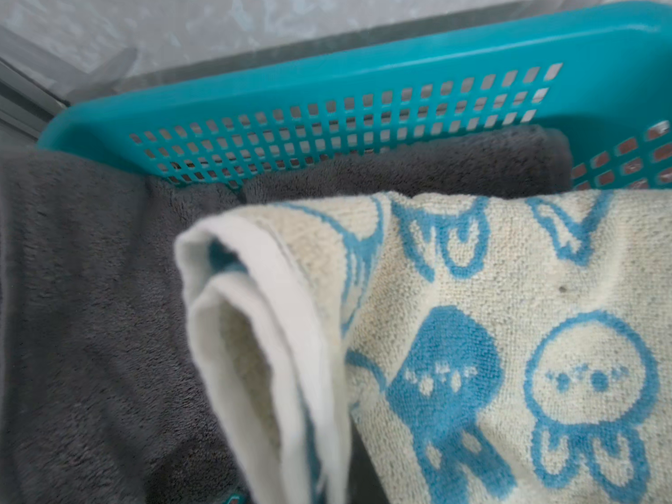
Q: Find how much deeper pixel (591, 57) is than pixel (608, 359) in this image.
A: about 33 mm
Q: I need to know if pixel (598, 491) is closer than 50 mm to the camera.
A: no
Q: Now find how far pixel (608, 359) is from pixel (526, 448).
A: about 45 mm
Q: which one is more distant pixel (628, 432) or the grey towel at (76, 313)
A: the grey towel at (76, 313)
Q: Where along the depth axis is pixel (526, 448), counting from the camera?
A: about 121 mm
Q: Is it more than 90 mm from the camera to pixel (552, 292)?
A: yes
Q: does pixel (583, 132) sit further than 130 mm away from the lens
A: yes
